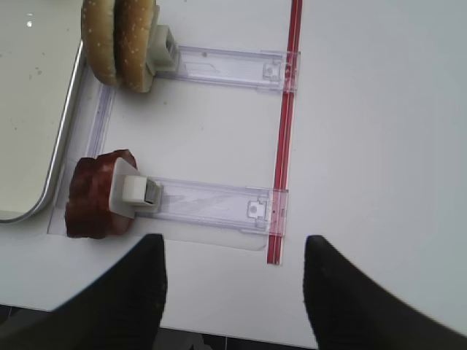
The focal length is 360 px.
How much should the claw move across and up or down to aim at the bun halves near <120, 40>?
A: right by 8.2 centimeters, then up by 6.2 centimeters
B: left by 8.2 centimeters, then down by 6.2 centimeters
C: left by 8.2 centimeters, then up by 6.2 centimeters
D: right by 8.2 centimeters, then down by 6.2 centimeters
C

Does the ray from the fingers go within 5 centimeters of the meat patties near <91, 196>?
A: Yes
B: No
B

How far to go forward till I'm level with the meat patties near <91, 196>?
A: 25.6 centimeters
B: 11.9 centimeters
B

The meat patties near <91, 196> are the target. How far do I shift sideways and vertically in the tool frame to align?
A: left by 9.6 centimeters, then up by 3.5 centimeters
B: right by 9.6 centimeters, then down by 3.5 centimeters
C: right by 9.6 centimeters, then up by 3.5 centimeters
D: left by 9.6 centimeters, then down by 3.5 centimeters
D

